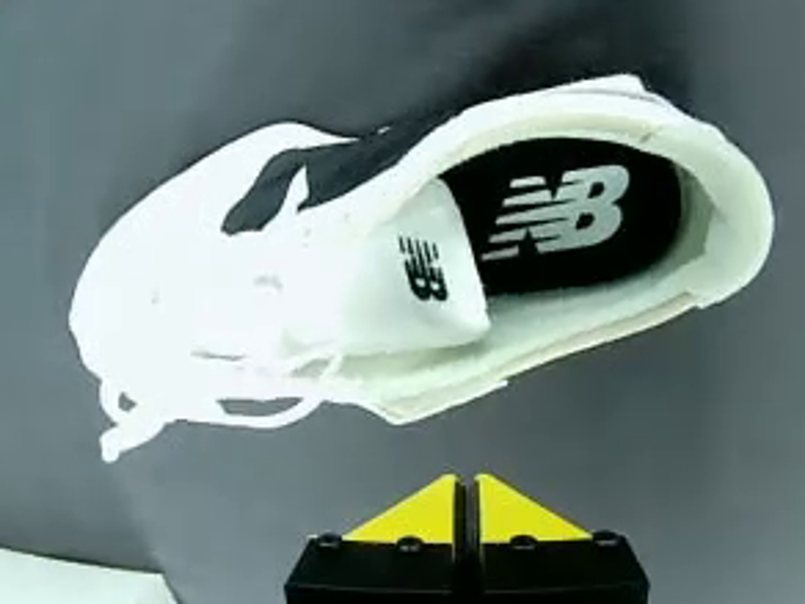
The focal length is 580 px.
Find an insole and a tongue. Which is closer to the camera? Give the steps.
Insole: pixel (563, 213), depth ≈ 22.0 cm
Tongue: pixel (398, 290), depth ≈ 18.2 cm
Comparison: 18.2 < 22.0
Closer to the camera: tongue
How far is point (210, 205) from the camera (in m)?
0.207
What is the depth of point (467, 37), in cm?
24.0
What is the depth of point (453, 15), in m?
0.238
